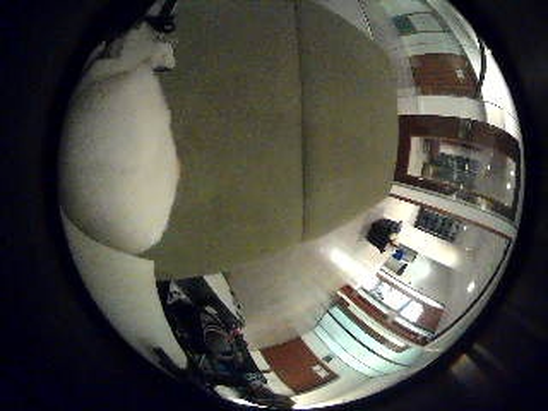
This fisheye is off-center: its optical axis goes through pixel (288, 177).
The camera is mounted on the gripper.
<question>For point 226,254 and point 202,238, which is farther from the camera?</question>
<answer>point 226,254</answer>
<question>How far does point 314,262 lie from the point of view of this shot? No need to be exact.</question>
<answer>43 inches</answer>
<question>How much farther into the scene does point 305,279 lie than point 175,220? No need to be exact.</question>
<answer>38 inches</answer>
<question>Is point 358,240 less than 120 inches out from the lens?</question>
<answer>yes</answer>
<question>What is the direct line distance between point 314,262 and point 266,283? No need to be exact.</question>
<answer>20 inches</answer>
